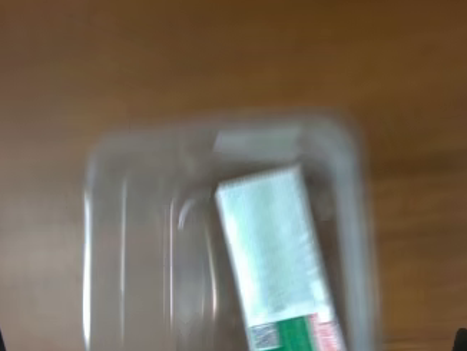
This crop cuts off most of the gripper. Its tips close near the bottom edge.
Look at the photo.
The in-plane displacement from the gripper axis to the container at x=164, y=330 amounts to 52 millimeters left and 150 millimeters down.
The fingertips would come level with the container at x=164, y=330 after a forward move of 168 millimeters.
